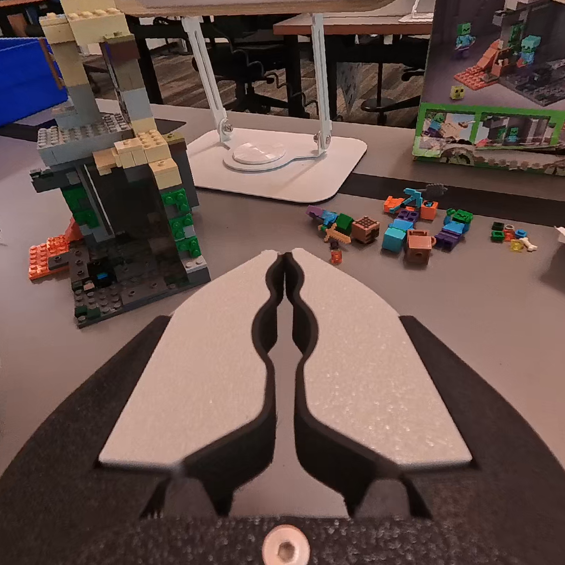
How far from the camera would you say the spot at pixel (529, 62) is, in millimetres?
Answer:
~339 mm
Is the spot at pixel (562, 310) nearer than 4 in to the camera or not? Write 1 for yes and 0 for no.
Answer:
0
